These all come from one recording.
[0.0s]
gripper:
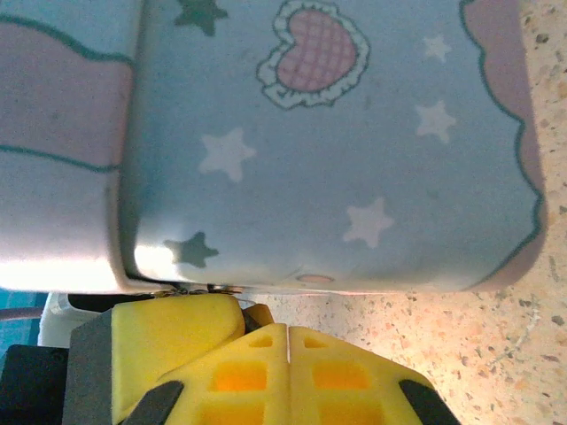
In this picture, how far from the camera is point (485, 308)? 3.7 inches.
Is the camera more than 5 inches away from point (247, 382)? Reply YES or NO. NO.
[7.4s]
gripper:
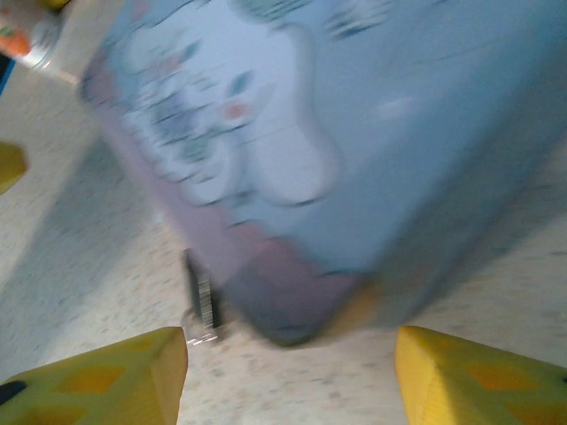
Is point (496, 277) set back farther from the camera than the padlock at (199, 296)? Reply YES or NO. NO.
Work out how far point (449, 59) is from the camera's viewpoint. 2.9 inches.
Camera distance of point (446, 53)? 2.9 inches.
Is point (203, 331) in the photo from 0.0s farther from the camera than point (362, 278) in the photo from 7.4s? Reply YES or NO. YES.
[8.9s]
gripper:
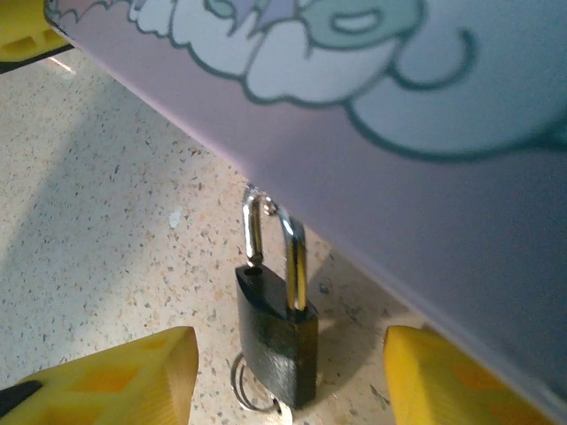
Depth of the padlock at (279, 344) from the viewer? 3.4 inches.
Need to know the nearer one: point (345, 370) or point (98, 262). Point (345, 370).
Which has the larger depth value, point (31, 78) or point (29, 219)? Point (31, 78).
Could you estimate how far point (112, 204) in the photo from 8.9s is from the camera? 7.5 inches.
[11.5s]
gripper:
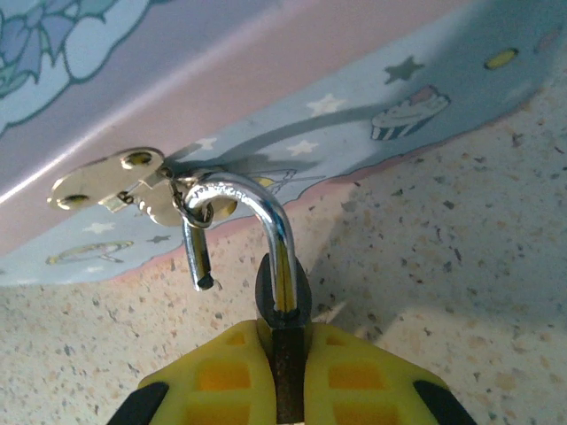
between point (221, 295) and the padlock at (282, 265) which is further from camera Point (221, 295).
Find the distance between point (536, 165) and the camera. 3.4 inches.
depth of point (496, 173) 3.5 inches.
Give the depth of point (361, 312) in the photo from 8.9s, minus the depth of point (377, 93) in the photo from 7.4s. 1.0 inches.
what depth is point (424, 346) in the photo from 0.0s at 4.5 inches.
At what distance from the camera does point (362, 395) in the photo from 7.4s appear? 5.2 inches.
